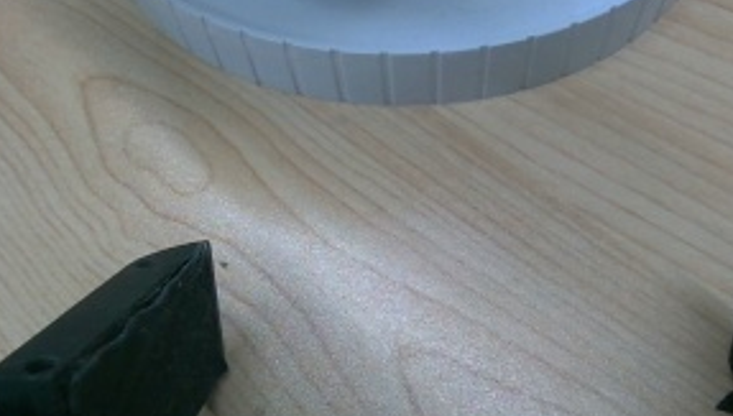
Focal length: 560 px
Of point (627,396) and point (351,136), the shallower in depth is point (627,396).
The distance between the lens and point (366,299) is 10.2 cm.
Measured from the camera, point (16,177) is 12.4 cm away.
